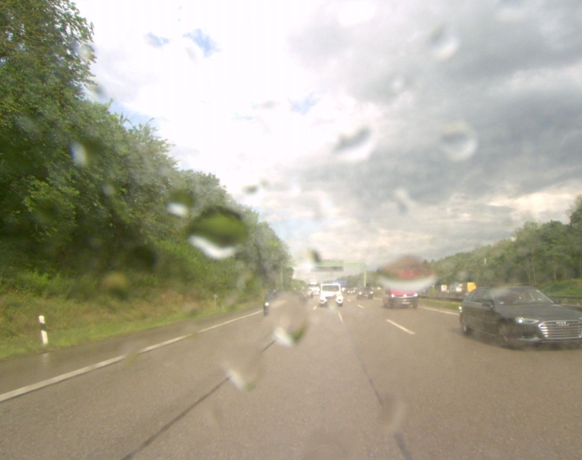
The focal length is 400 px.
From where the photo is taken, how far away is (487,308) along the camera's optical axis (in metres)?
10.4

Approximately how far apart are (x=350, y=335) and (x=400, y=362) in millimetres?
5026

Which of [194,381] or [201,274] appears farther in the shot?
[201,274]

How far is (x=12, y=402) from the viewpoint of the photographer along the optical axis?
21.4 feet

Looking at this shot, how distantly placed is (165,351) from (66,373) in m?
2.88

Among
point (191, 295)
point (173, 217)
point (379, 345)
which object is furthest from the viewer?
point (191, 295)

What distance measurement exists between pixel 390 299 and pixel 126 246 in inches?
837

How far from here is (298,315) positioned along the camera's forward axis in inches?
962

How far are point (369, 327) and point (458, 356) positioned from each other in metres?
6.92

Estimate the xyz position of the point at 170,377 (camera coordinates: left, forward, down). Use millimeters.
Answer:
(2363, 7809, 2907)

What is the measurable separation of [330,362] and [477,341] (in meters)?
4.89

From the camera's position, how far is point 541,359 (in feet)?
26.2

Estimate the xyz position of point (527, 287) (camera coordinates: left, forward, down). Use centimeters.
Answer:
(-4371, 6972, 1033)

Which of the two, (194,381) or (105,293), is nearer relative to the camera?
(194,381)

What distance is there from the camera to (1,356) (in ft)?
42.7

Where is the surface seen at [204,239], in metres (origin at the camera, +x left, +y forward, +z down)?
(11.15, 54.98, 1.57)

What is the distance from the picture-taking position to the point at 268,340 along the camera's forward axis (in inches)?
511

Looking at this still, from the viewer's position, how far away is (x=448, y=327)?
46.7 ft

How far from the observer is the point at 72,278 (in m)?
20.6

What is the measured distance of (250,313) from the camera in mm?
27565

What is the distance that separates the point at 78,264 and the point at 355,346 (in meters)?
20.4

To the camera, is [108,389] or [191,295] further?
[191,295]

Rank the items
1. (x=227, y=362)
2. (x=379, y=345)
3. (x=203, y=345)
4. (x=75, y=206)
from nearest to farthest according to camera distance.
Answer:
1. (x=227, y=362)
2. (x=379, y=345)
3. (x=203, y=345)
4. (x=75, y=206)
